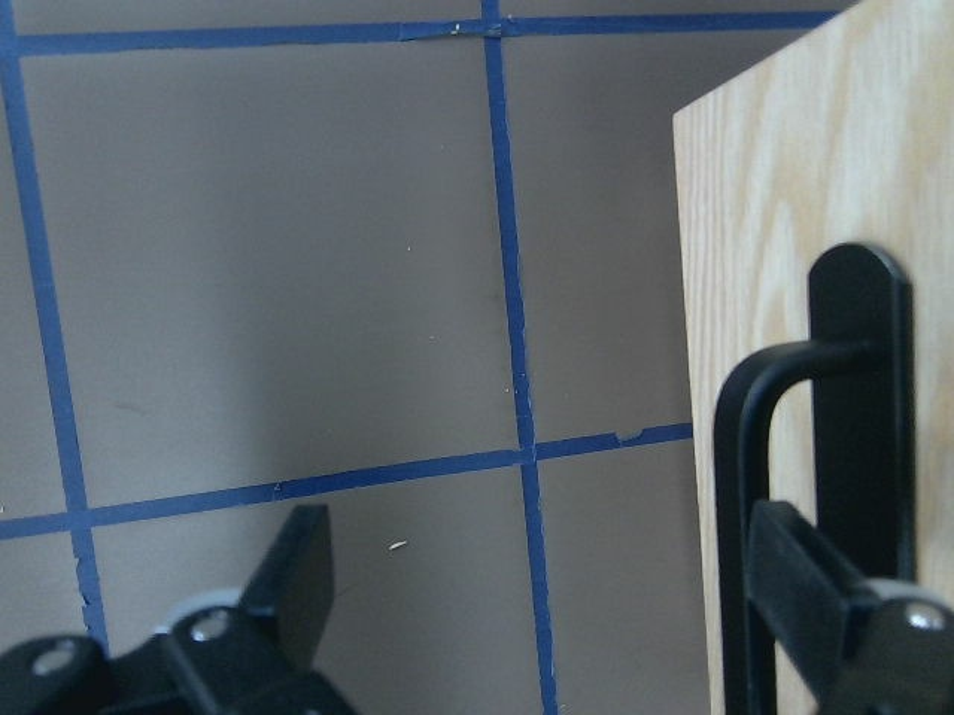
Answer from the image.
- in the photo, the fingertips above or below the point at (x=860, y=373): Below.
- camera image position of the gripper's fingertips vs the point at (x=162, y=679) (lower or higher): Higher.
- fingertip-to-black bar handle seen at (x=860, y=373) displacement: 9.0 cm right, then 2.6 cm up, then 4.2 cm forward.
